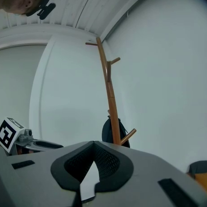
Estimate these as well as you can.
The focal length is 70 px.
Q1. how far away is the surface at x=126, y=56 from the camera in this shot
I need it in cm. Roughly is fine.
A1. about 78 centimetres

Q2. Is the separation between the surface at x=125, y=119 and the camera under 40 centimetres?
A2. no

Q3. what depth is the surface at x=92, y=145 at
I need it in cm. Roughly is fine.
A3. about 9 centimetres

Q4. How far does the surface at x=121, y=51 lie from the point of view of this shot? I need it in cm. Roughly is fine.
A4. about 83 centimetres

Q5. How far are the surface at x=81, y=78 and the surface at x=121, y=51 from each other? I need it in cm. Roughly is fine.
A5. about 69 centimetres

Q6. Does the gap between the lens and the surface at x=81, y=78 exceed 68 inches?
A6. no

